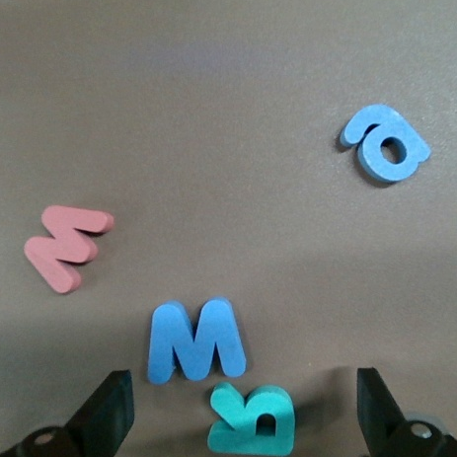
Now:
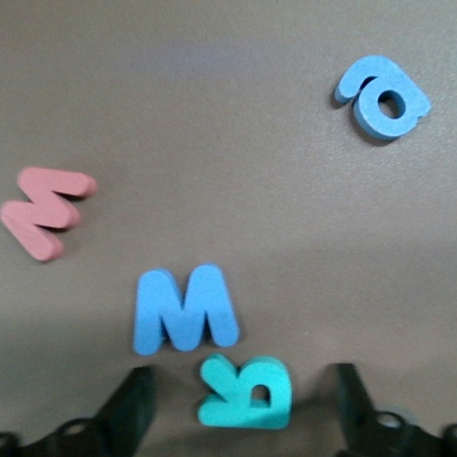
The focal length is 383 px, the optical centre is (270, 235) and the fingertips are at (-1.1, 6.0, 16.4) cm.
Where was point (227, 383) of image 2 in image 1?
[235, 412]
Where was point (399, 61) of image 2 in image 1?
[400, 108]
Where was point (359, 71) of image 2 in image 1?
[363, 119]
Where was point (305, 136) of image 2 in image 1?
[311, 178]
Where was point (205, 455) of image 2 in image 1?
out of view
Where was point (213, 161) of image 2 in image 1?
[224, 200]
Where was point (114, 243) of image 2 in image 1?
[130, 276]
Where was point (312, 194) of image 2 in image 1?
[317, 233]
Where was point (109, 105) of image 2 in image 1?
[127, 146]
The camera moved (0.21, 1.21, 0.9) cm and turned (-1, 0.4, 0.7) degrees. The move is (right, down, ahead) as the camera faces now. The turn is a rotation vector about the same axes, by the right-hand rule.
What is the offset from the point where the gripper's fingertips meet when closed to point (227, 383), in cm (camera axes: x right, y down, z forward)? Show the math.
In image 1: (235, 412)
Lens distortion: small
Without the rotation = (235, 412) rotated by (1, -0.4, -0.7) degrees = (235, 404)
Parallax in y = 404 - 383 = 21 px
Pixels from centre = 404 - 235 = 169 px
Depth = (focal length * move down - pixels from centre * move ahead) / parallax = (383 * 1.21 - 169 * 0.9) / 21 = (463.43 - 152.1) / 21 = 311.33 / 21 = 14.8 cm
Right of the camera = (x - centre x) * depth / focal length = (227 - 270) * 14.8 / 383 = -1.7 cm
Down from the camera = (y - centre y) * depth / focal length = (383 - 235) * 14.8 / 383 = 5.7 cm
Offset = (right, down, depth) - fingertips = (-1.7, 5.7, 14.8) - (-1.1, 6.0, 16.4) = (-0.6, -0.3, -1.6) cm
Between the fingers? yes
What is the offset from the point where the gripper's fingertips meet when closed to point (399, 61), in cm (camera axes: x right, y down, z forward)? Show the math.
In image 1: (400, 108)
Lens distortion: small
Without the rotation = (400, 108) rotated by (1, -0.4, -0.7) degrees = (396, 99)
Parallax in y = 99 - 61 = 38 px
Pixels from centre = 99 - 235 = -136 px
Depth = (focal length * move down - pixels from centre * move ahead) / parallax = (383 * 1.21 - (-136) * 0.9) / 38 = (463.43 - (-122.4)) / 38 = 585.83 / 38 = 15.4 cm
Right of the camera = (x - centre x) * depth / focal length = (399 - 270) * 15.4 / 383 = 5.2 cm
Down from the camera = (y - centre y) * depth / focal length = (61 - 235) * 15.4 / 383 = -7.0 cm
Offset = (right, down, depth) - fingertips = (5.2, -7.0, 15.4) - (-1.1, 6.0, 16.4) = (6.3, -13.0, -1.0) cm
Between the fingers? no
